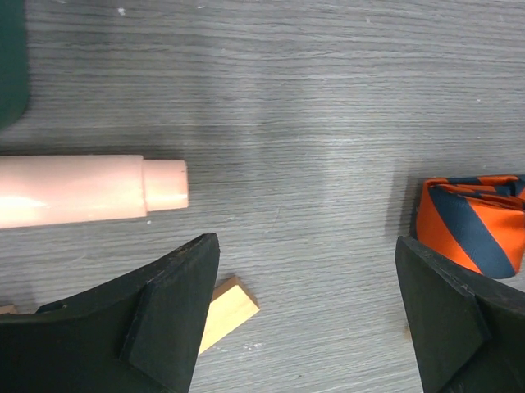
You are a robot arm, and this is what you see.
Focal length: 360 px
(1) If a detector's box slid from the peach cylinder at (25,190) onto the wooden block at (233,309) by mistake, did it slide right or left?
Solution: Right
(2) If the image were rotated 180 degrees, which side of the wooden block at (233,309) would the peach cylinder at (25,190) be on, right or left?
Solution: Right
